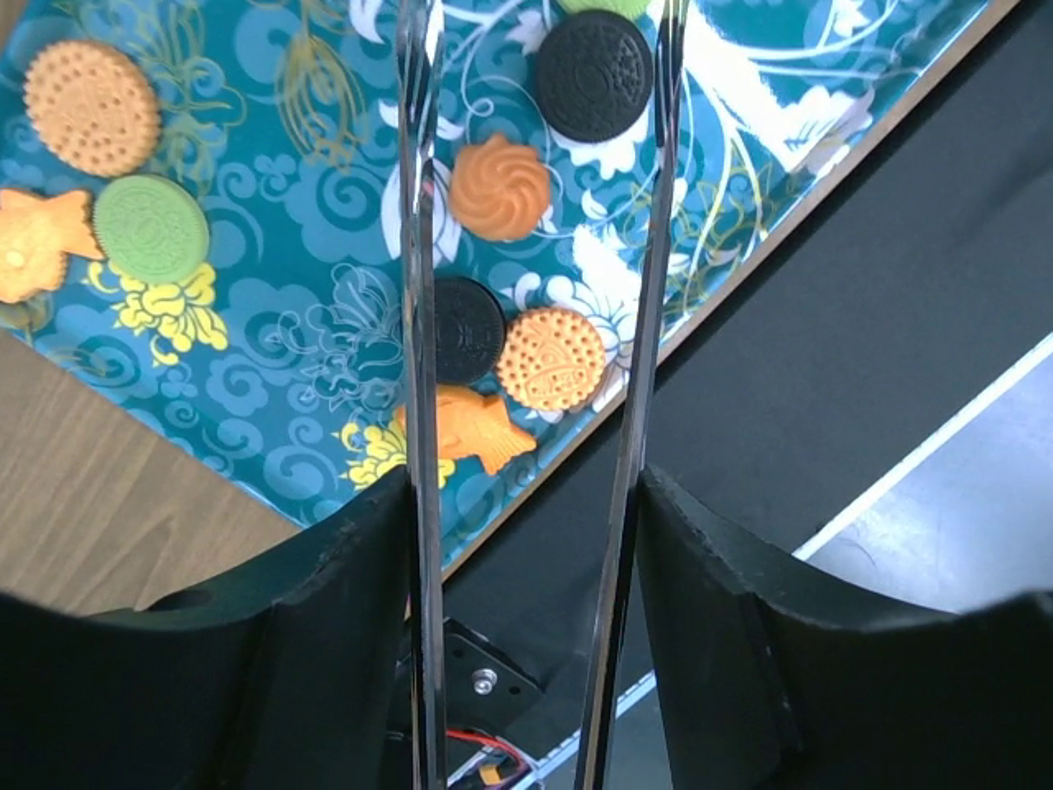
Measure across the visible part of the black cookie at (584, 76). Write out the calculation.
True span ≈ 4.3 cm
Edges: (537, 76), (652, 76)
Span in pixels = 652 - 537 = 115 px
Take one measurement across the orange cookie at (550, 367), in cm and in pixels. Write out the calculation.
True span ≈ 4.7 cm
Edges: (536, 409), (570, 311)
Span in pixels = √((570 - 536)² + (409 - 311)²) = 104 px
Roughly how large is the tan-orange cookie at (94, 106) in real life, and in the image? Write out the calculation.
True span ≈ 4.7 cm
Edges: (40, 134), (148, 80)
Span in pixels = √((148 - 40)² + (134 - 80)²) = 121 px
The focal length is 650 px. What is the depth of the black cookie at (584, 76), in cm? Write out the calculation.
Depth = focal length · true span / span in pixels = 650 · 4.3 / 115 = 24.3 cm
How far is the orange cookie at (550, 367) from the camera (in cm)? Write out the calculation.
Depth = focal length · true span / span in pixels = 650 · 4.7 / 104 = 29.4 cm
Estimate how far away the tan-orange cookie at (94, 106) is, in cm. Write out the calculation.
Depth = focal length · true span / span in pixels = 650 · 4.7 / 121 = 25.2 cm
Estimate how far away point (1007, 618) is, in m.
0.037
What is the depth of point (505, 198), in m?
0.256
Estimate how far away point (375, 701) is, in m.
0.108
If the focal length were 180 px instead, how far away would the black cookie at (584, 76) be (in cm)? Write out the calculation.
Depth = focal length · true span / span in pixels = 180 · 4.3 / 115 = 6.7 cm
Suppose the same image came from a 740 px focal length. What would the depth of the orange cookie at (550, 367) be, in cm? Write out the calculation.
Depth = focal length · true span / span in pixels = 740 · 4.7 / 104 = 33.4 cm
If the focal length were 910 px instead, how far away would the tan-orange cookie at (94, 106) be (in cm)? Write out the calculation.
Depth = focal length · true span / span in pixels = 910 · 4.7 / 121 = 35.3 cm
